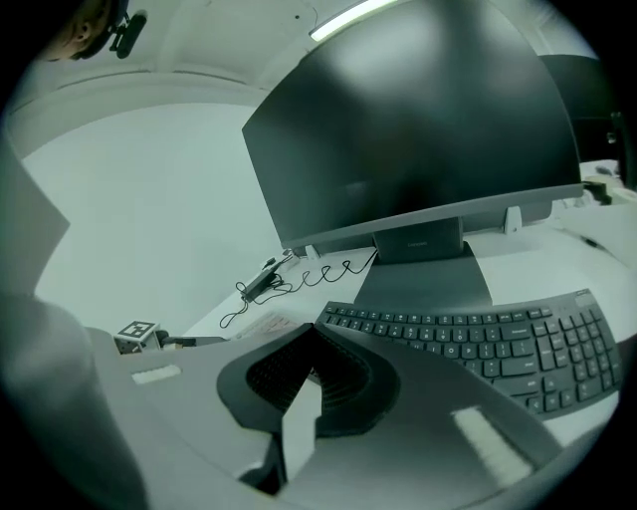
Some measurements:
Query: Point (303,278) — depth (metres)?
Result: The camera is 0.437m from point (303,278).
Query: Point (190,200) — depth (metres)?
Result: The camera is 0.538m from point (190,200).
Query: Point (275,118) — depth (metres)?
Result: The camera is 0.216m from point (275,118).
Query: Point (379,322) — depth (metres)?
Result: The camera is 0.185m from point (379,322).
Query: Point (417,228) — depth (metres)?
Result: The camera is 0.239m from point (417,228).
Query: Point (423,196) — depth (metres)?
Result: The camera is 0.150m from point (423,196).
